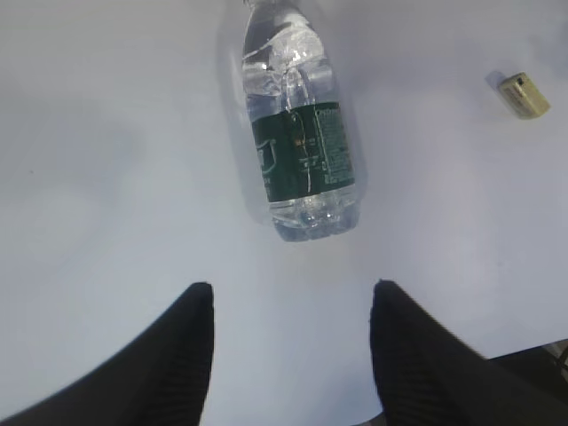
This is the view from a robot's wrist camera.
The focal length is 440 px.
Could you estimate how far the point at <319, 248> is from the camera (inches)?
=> 12.9 in
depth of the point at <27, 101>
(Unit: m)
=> 0.312 m
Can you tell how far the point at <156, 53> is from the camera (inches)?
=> 12.3 in
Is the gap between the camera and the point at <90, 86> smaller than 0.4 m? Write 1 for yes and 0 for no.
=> 1
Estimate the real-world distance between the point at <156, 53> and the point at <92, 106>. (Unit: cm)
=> 5.9 cm
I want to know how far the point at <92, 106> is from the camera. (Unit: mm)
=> 314 mm
